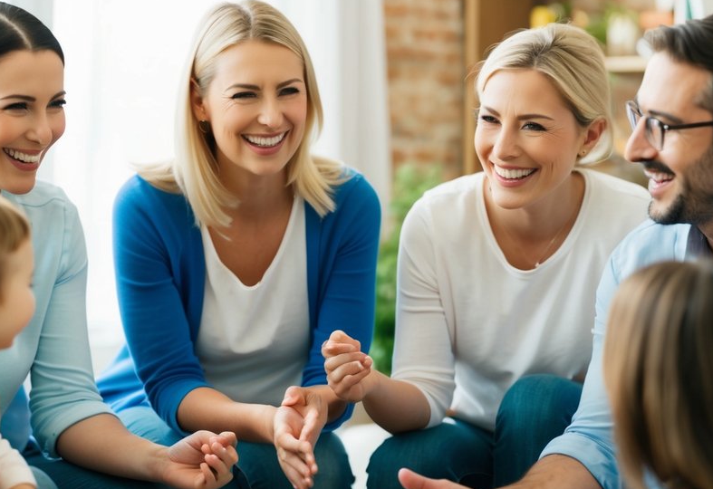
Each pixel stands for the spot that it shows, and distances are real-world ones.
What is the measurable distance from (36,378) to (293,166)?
71 centimetres

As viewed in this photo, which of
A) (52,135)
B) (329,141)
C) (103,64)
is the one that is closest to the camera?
(52,135)

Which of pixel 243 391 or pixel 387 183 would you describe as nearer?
pixel 243 391

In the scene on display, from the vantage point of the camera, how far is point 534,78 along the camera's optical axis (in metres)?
2.41

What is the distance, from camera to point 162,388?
2401mm

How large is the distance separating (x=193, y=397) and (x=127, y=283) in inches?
10.8

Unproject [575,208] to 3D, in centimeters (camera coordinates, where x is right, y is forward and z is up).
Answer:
(44, 253, 7)

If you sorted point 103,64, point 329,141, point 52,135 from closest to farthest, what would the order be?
point 52,135 < point 103,64 < point 329,141

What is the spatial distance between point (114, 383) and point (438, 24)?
2892 mm

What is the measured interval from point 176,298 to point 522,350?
0.69m

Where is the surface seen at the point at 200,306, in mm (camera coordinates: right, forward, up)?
(-316, 2506, -126)

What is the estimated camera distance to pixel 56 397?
2170 mm

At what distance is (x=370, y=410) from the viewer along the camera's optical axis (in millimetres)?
2360

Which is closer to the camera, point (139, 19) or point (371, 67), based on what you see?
point (139, 19)

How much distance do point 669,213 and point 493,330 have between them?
0.48 m

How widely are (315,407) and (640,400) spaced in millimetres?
928

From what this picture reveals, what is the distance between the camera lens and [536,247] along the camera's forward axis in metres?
2.52

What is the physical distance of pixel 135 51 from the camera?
12.9 ft

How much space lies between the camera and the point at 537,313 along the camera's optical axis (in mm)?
2474

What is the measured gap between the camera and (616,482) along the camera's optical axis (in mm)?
2067

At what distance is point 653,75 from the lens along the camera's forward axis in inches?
86.5

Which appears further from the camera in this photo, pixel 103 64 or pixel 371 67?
pixel 371 67

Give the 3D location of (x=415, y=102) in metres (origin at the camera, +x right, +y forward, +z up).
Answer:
(0.24, 5.06, 0.58)
